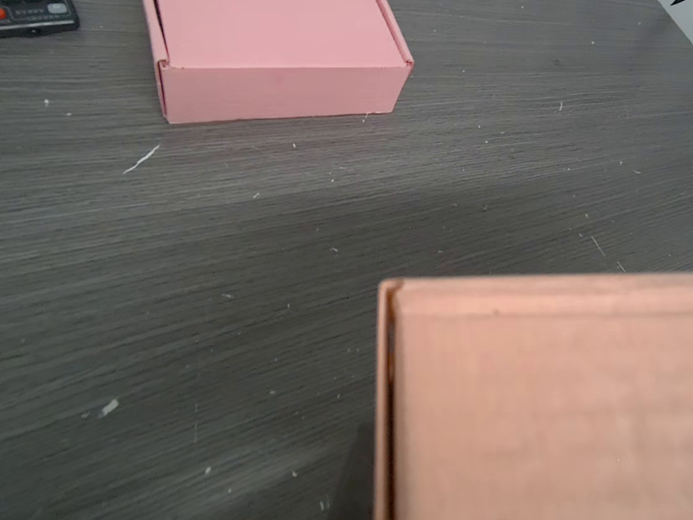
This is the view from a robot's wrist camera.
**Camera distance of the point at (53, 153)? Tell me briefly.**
22.5 cm, roughly.

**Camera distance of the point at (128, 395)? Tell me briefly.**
Looks like 19.5 cm.

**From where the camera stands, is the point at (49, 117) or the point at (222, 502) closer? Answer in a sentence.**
The nearer one is the point at (222, 502).

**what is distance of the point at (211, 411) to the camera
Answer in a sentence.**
It's 20.0 cm away.

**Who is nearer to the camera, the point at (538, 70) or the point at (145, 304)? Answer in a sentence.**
I'd say the point at (145, 304).

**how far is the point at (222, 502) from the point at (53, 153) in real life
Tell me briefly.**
About 17.7 cm apart.

